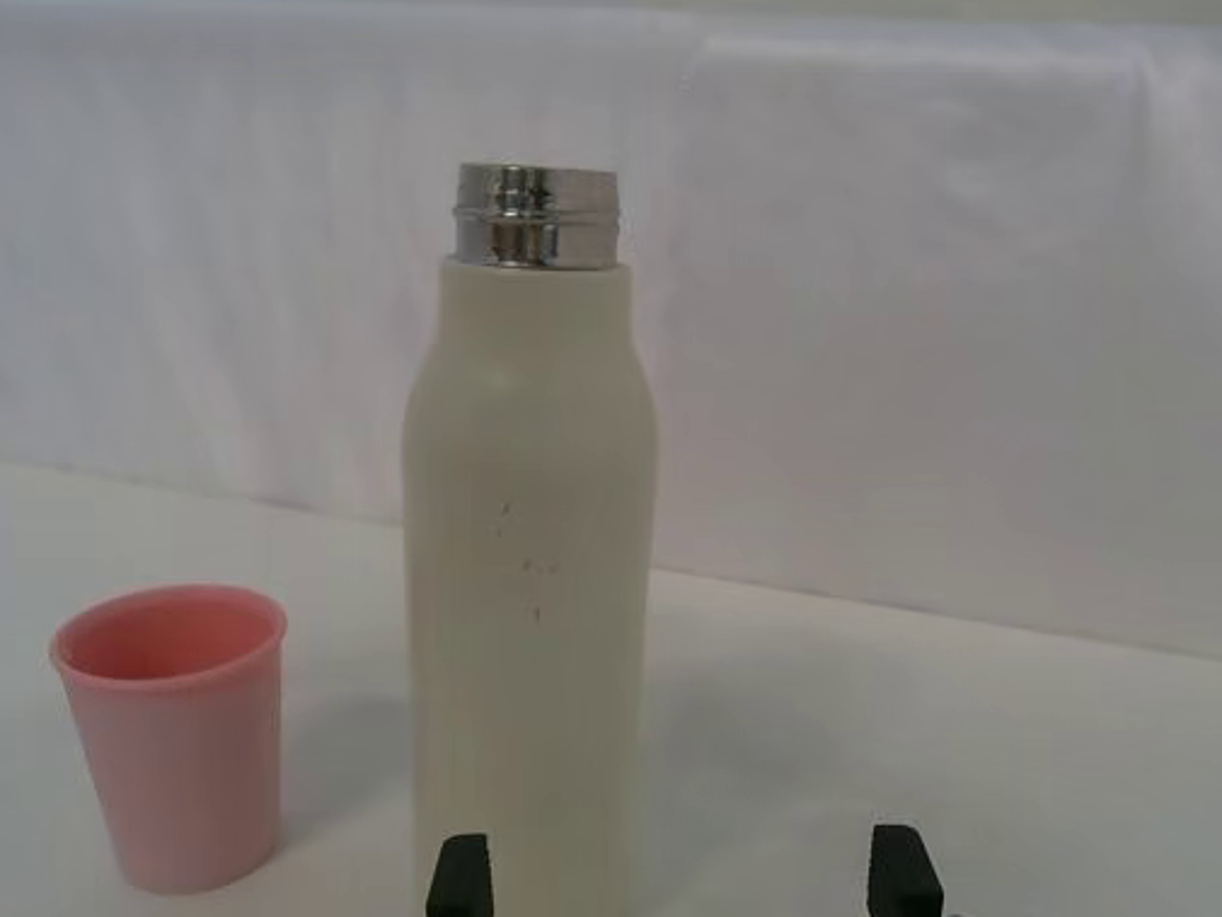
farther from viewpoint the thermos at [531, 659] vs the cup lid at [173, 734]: cup lid
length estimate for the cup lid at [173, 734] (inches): 4.0
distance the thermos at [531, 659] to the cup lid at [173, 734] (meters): 0.118
